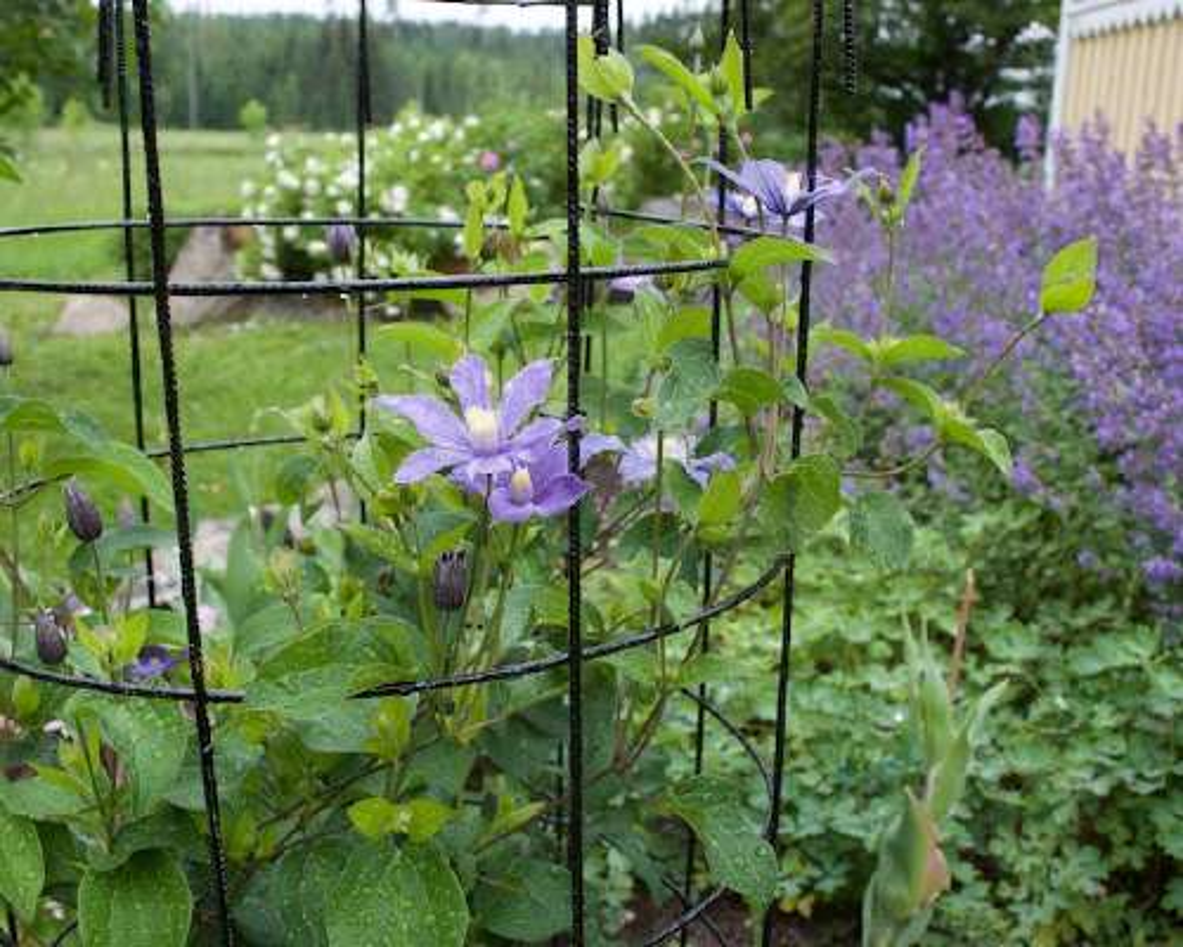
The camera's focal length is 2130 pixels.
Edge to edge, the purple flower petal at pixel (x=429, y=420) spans 1.6 cm.
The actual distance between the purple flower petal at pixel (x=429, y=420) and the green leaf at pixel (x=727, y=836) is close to 25.5 cm.
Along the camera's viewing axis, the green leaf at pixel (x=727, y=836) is 97.8 cm out.
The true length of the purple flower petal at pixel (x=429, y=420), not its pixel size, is 4.1 cm.
